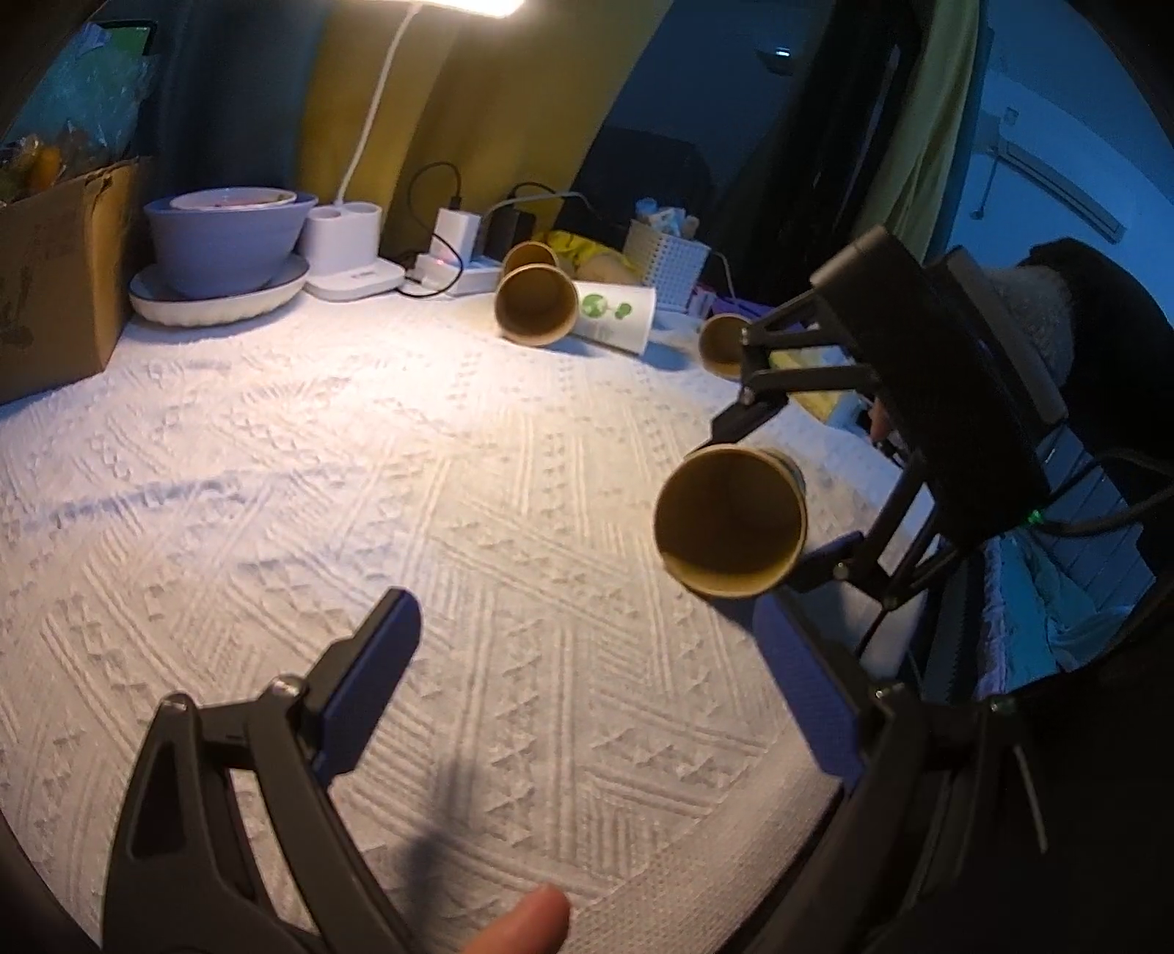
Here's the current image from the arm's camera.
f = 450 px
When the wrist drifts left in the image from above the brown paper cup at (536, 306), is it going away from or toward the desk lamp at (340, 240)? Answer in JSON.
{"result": "toward"}
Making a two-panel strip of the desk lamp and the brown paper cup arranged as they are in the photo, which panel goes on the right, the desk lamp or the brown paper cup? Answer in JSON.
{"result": "the brown paper cup"}
